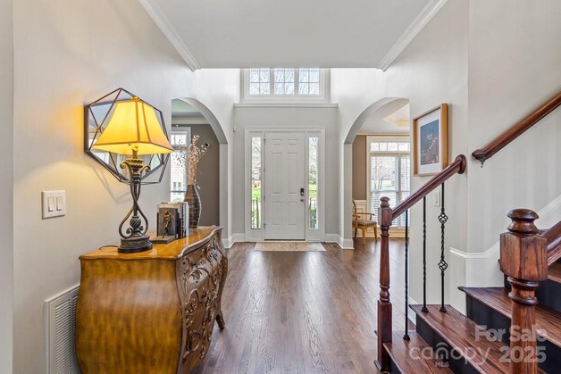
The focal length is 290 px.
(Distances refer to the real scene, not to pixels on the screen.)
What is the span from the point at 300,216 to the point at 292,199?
381mm

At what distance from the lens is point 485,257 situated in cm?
180

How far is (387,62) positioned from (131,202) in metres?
2.84

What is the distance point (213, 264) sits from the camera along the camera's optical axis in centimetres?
197

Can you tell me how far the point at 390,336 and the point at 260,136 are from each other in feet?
14.9

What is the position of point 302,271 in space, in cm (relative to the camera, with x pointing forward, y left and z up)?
(390, -30, -115)

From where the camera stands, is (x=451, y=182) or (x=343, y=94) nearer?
(x=451, y=182)

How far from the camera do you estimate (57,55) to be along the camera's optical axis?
1.27 meters

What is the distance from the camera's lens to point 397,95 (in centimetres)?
295

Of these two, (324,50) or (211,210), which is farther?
(211,210)

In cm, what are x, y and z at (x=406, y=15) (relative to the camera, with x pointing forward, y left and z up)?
(227, -100, 136)

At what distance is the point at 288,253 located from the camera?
4917 mm

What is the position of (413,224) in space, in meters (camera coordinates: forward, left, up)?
(2.61, -1.21, -0.34)

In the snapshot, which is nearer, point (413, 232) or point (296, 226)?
point (413, 232)

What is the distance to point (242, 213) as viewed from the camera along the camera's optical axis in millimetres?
5835

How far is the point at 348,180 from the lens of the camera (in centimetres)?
525

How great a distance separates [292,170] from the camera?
580cm

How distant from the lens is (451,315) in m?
1.82

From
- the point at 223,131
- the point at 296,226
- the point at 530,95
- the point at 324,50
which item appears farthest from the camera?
the point at 296,226

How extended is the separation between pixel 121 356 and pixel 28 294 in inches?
18.9

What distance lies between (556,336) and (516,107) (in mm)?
1308

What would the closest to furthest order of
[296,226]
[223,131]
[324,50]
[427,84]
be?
[427,84], [324,50], [223,131], [296,226]

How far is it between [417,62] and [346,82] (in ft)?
8.79
